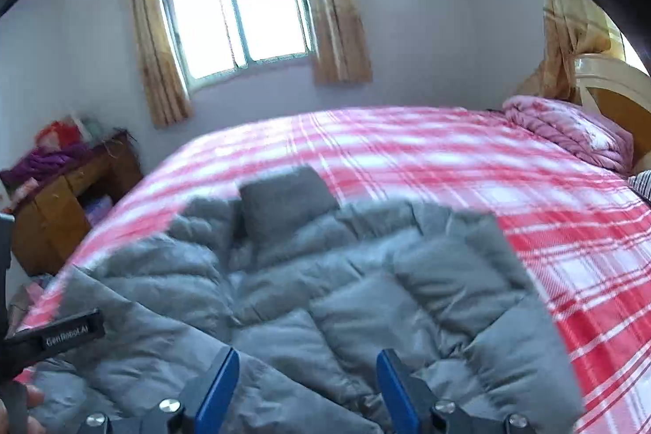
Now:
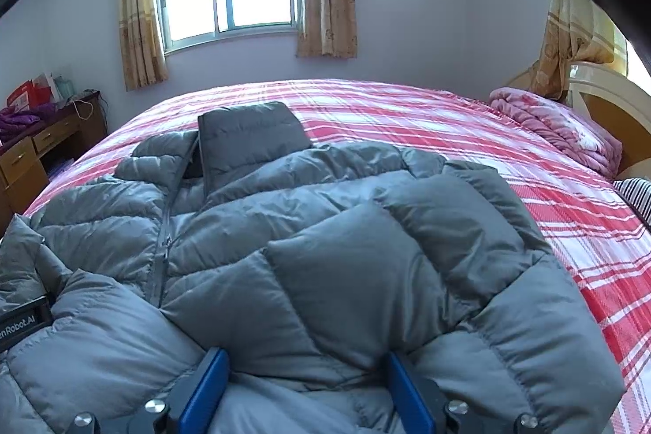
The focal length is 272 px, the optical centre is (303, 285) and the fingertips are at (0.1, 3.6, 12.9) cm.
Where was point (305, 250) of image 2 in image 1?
[334, 308]
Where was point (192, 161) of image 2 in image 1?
[238, 225]
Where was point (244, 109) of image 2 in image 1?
[279, 179]
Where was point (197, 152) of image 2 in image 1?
[241, 217]
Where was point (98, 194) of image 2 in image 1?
[159, 253]
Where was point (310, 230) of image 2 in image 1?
[337, 292]
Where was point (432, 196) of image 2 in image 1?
[430, 260]
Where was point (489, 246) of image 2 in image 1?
[477, 294]
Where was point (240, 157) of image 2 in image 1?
[279, 221]
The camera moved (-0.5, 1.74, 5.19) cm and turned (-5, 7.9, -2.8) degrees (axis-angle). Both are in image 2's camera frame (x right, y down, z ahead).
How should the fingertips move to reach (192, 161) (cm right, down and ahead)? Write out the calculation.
In image 1: (238, 225)
Lens distortion: too large to triangulate
Estimated depth ≈ 19.8 cm
Right of the camera ≈ -9.4 cm
Down from the camera ≈ -10.4 cm
Offset = (right, down, depth) - fingertips = (-9.4, -10.4, 19.8) - (0.1, 3.6, 12.9) = (-9.5, -14.0, 6.9) cm
Between the fingers? no
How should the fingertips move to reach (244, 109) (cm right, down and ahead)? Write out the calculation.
In image 1: (279, 179)
Lens distortion: too large to triangulate
Estimated depth ≈ 20.0 cm
Right of the camera ≈ -5.2 cm
Down from the camera ≈ -15.5 cm
Offset = (right, down, depth) - fingertips = (-5.2, -15.5, 20.0) - (0.1, 3.6, 12.9) = (-5.3, -19.1, 7.1) cm
Between the fingers? no
